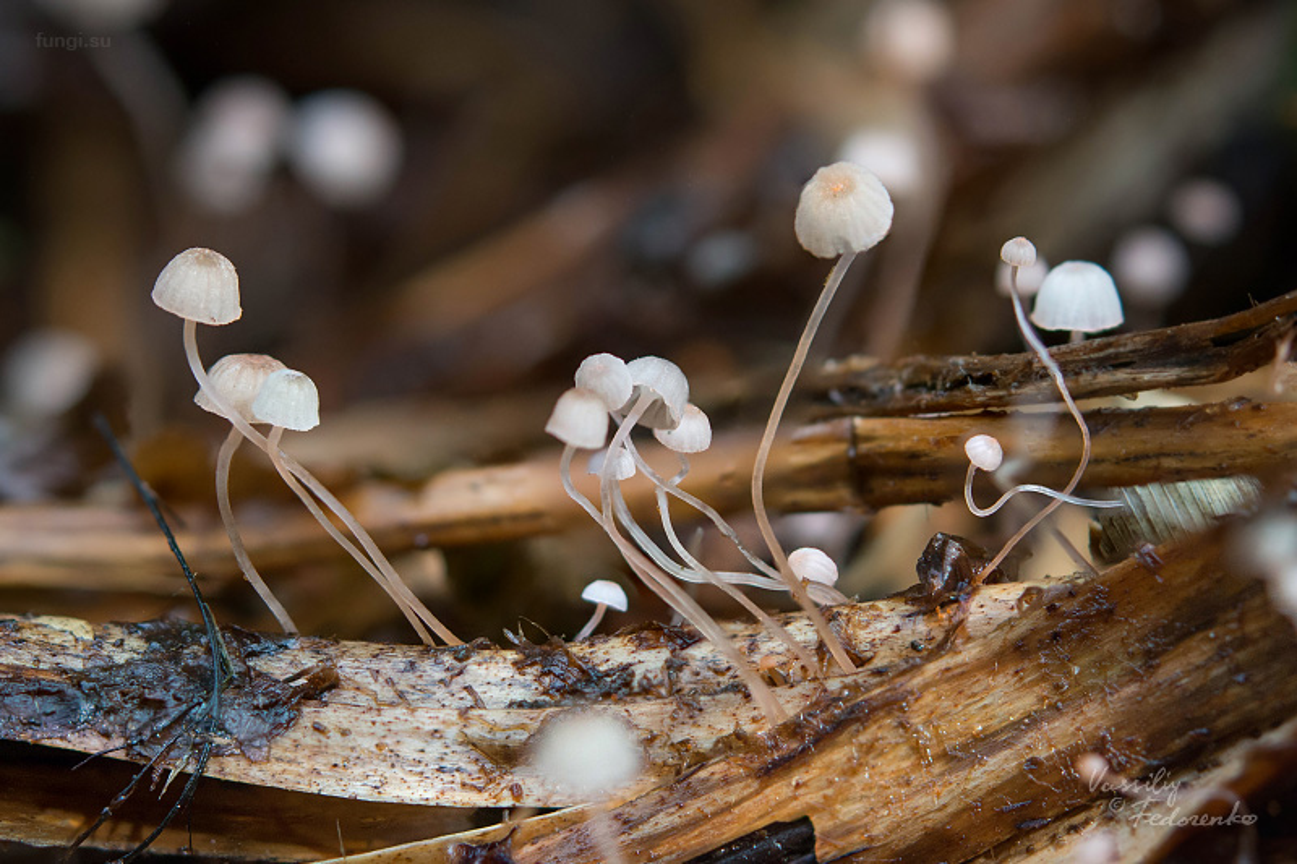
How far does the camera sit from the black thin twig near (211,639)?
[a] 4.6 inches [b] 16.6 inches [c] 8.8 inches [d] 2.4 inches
d
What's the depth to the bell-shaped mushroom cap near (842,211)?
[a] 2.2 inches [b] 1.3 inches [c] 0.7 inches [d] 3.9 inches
a
